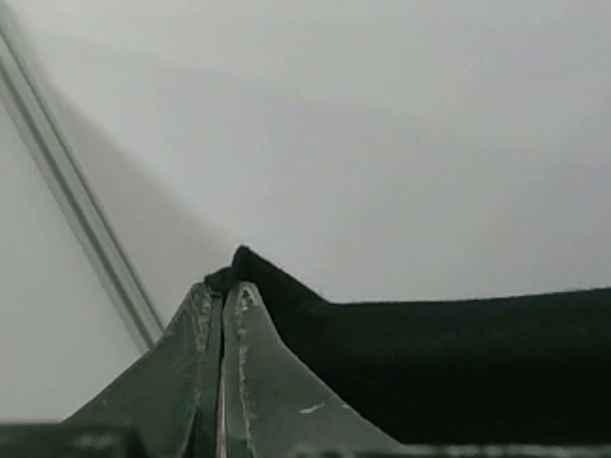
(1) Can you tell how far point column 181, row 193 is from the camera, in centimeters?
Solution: Roughly 78.7 centimeters.
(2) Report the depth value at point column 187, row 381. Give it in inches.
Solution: Roughly 3.6 inches.
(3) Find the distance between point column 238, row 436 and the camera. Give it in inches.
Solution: Roughly 3.0 inches.
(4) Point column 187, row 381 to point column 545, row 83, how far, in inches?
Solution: Roughly 27.9 inches.
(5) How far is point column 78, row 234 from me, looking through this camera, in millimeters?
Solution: Roughly 791 millimeters.
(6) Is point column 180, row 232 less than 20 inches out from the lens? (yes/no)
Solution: No.
